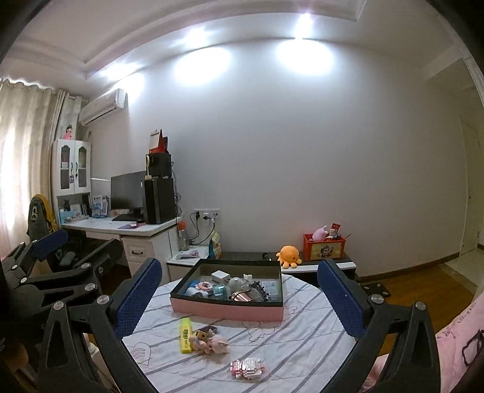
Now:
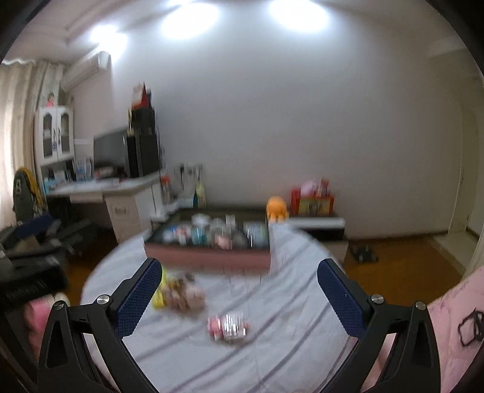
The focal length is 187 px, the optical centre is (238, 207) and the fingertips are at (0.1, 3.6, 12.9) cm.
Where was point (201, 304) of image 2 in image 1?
[224, 349]
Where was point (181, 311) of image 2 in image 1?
[206, 356]
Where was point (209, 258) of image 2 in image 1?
[229, 311]
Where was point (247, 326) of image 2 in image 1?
[263, 367]
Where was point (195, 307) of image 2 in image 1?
[219, 352]
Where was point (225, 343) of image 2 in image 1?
[244, 380]
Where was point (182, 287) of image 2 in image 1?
[207, 335]
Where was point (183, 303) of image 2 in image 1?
[208, 348]
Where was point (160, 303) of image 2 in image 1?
[187, 349]
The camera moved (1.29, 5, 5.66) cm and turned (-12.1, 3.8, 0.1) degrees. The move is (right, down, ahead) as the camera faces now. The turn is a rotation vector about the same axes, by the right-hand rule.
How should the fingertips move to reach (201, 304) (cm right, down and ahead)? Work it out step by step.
Match in image 1: (224, 349)
Lens distortion: too large to triangulate
Depth by eye ~ 26.0 cm
Right of the camera ~ -5.7 cm
Down from the camera ~ 15.2 cm
From the fingertips = (right, down, depth) - fingertips = (-5.7, 15.2, 26.0) - (0.1, 3.6, 12.9) = (-5.8, 11.6, 13.1) cm
Between the fingers? no
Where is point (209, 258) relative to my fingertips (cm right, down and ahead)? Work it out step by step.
Match in image 1: (229, 311)
Lens distortion: too large to triangulate
Depth by eye ~ 36.4 cm
Right of the camera ~ -5.8 cm
Down from the camera ~ 10.3 cm
From the fingertips = (right, down, depth) - fingertips = (-5.8, 10.3, 36.4) - (0.1, 3.6, 12.9) = (-5.9, 6.7, 23.5) cm
Between the fingers? no
